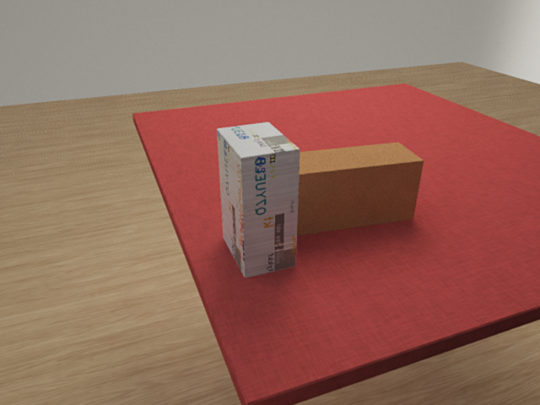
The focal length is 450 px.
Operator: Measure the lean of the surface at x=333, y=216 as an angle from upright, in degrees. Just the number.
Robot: 0
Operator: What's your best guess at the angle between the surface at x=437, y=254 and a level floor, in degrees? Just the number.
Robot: 0
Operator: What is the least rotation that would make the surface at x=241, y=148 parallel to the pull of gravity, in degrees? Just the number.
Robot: 89
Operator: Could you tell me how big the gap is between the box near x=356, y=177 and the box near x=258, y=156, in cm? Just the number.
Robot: 1.5
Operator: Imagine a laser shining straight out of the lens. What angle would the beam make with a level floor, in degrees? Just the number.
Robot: 29
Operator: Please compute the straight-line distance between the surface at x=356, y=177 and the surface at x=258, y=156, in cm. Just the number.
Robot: 23.2
